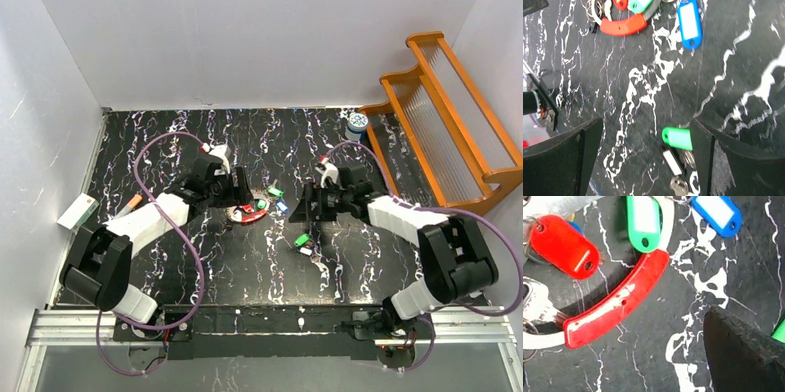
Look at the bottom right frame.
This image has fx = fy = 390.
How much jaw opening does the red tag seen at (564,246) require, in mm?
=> 23 mm.
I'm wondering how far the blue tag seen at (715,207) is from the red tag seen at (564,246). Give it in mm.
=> 111 mm.
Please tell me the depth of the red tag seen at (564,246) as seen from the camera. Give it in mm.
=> 208 mm.
